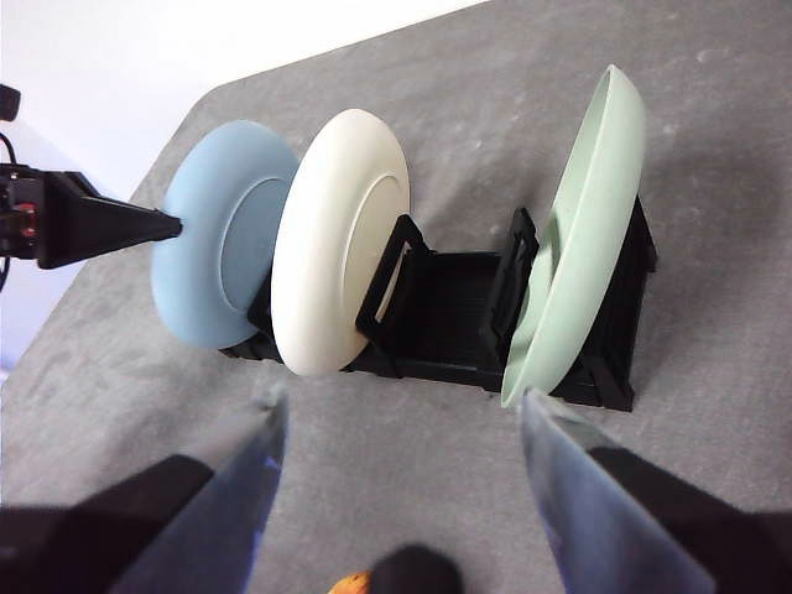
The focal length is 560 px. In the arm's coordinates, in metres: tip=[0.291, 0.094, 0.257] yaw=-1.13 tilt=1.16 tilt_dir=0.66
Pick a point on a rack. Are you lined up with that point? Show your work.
Rack: pixel (457, 309)
Spot straight below the gripper: below the image
Error right in the image ≈ -0.062 m
Error up in the image ≈ 0.228 m
Image right, in the arm's axes = (cos(yaw), sin(yaw)) = (cos(-1.13), sin(-1.13)) = (0.427, -0.904)
Image up, in the arm's axes = (-sin(yaw), cos(yaw)) = (0.904, 0.427)
Move = error right × image right + error up × image up = -0.062 × (0.427, -0.904) + 0.228 × (0.904, 0.427) = (0.180, 0.153) m
Target = tip + move = (0.291, 0.094) + (0.180, 0.153) = (0.471, 0.247) m
Distance to move = √(0.180² + 0.153²) = 0.236 m
Lined up (within 0.02 m)? 0.236 ≥ 0.02, so no
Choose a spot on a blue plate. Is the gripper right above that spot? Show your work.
Blue plate: pixel (204, 246)
Spot straight below the gripper: below the image
Error right in the image ≈ -0.212 m
Error up in the image ≈ 0.238 m
Image right, in the arm's axes = (cos(yaw), sin(yaw)) = (cos(-1.13), sin(-1.13)) = (0.427, -0.904)
Image up, in the arm's axes = (-sin(yaw), cos(yaw)) = (0.904, 0.427)
Move = error right × image right + error up × image up = -0.212 × (0.427, -0.904) + 0.238 × (0.904, 0.427) = (0.125, 0.293) m
Target = tip + move = (0.291, 0.094) + (0.125, 0.293) = (0.416, 0.387) m
Distance to move = √(0.125² + 0.293²) = 0.319 m
Lined up (within 0.02 m)? 0.319 ≥ 0.02, so no
